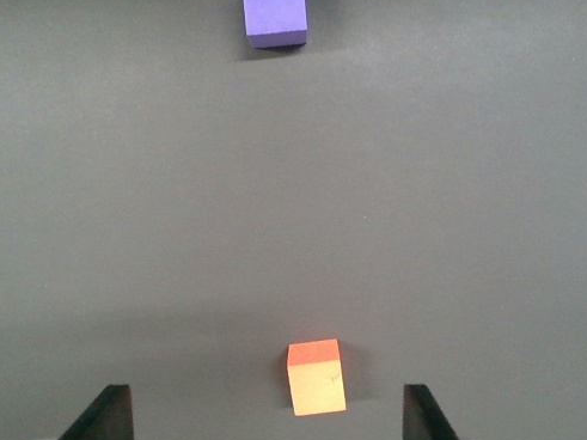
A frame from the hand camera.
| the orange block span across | 2.3 in. |
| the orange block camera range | 20.8 in. |
